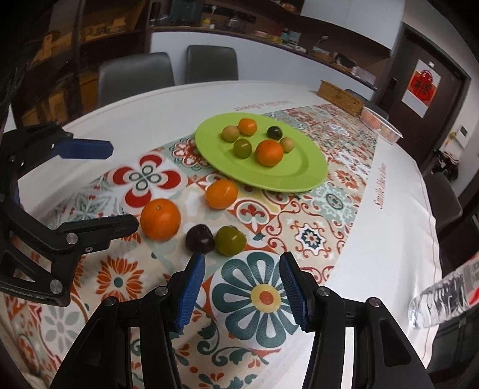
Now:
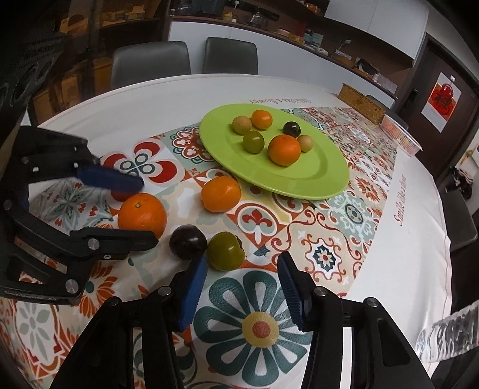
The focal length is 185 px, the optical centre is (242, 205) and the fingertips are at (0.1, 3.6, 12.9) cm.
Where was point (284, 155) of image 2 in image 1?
[270, 157]
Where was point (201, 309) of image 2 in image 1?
[217, 286]
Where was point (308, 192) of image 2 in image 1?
[293, 186]
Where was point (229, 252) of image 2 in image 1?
[233, 241]
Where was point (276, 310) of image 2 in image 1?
[276, 281]
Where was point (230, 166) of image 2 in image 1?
[225, 170]
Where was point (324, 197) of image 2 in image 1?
[306, 190]
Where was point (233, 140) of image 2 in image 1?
[225, 148]
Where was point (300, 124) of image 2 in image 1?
[281, 128]
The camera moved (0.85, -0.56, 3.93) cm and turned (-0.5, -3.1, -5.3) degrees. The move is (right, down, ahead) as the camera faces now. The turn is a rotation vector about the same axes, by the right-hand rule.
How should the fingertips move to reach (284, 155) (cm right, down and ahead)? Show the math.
Same point in image 1: (270, 157)
Lens distortion: small
Without the rotation = (270, 157) rotated by (0.5, 3.1, 5.3) degrees = (285, 158)
Shift in y = 158 - 155 = 3 px, too small to triangulate
Depth ≈ 20.2 cm
Right of the camera ≈ 4.8 cm
Down from the camera ≈ -5.7 cm
Offset = (right, down, depth) - fingertips = (4.8, -5.7, 20.2) - (0.1, 3.6, 12.9) = (4.7, -9.3, 7.3) cm
Would the fingertips close on that exact spot? no
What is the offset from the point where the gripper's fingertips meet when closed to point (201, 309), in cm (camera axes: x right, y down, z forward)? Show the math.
Same point in image 1: (217, 286)
Lens distortion: too large to triangulate
Depth ≈ 11.3 cm
Right of the camera ≈ -2.9 cm
Down from the camera ≈ 7.3 cm
Offset = (right, down, depth) - fingertips = (-2.9, 7.3, 11.3) - (0.1, 3.6, 12.9) = (-3.0, 3.7, -1.6) cm
Would the fingertips close on that exact spot? no
